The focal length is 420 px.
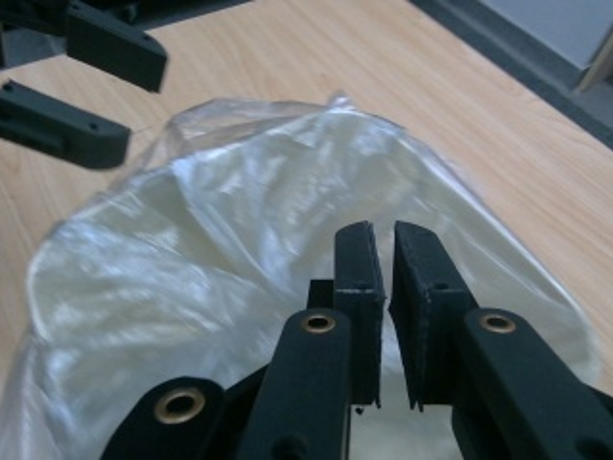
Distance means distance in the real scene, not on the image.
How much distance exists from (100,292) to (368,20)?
0.45 meters

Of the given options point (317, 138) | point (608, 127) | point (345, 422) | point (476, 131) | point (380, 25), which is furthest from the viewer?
point (608, 127)

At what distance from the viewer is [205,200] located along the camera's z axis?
17.5 centimetres

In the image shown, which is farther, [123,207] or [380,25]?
[380,25]

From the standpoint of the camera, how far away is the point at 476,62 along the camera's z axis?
0.46 m

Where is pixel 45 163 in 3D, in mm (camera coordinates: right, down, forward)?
(-216, -55, 366)

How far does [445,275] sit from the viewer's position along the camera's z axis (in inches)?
3.11

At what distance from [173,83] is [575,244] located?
39.9 centimetres

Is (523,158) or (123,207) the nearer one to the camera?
(123,207)

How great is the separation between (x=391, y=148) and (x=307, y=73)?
0.939ft

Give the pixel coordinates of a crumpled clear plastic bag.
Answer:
(207, 221)

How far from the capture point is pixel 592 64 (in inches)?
49.86

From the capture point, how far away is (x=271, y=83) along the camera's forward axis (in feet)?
1.40

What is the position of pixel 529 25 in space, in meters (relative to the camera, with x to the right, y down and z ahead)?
(0.788, -0.722, 1.393)

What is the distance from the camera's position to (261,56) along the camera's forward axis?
17.75 inches

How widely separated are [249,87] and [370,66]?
13.3 centimetres

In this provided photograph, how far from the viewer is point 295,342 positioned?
65 millimetres

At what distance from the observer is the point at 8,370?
27.4cm
